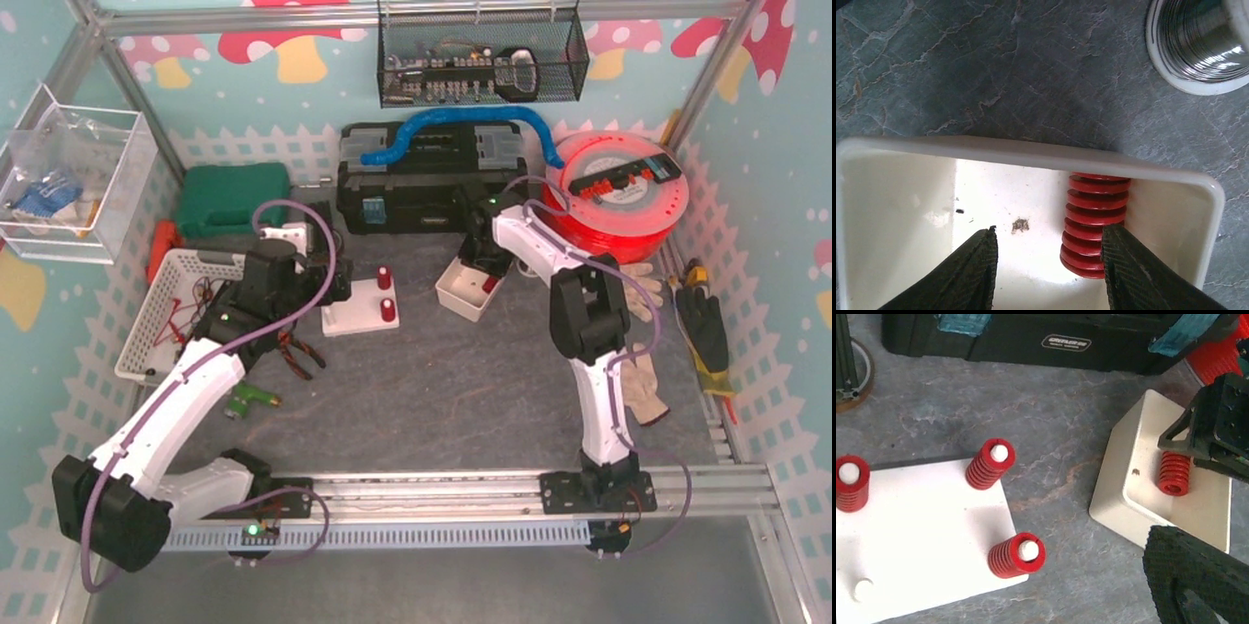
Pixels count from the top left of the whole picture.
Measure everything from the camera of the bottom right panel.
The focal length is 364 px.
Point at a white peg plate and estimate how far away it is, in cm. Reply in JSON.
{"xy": [921, 544], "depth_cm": 30.3}
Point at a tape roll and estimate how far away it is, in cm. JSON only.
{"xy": [866, 369], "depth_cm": 36.3}
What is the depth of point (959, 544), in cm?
31.3
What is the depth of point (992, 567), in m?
0.306
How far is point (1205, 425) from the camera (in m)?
0.300
